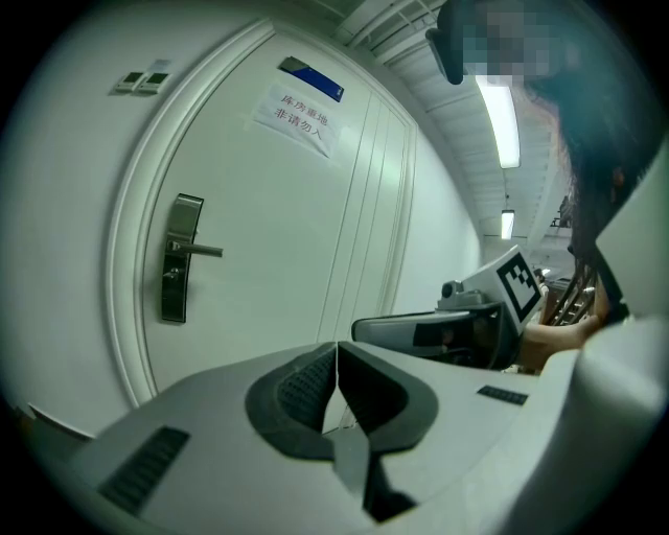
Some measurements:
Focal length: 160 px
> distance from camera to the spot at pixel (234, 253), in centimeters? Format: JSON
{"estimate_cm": 37.2}
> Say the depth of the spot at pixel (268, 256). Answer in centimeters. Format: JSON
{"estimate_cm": 42.3}
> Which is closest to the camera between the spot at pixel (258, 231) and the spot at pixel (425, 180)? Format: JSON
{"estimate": "spot at pixel (258, 231)"}
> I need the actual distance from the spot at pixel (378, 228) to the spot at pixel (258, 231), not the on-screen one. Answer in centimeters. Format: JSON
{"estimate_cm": 47.4}
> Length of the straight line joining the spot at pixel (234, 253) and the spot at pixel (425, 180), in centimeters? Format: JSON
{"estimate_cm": 108.5}
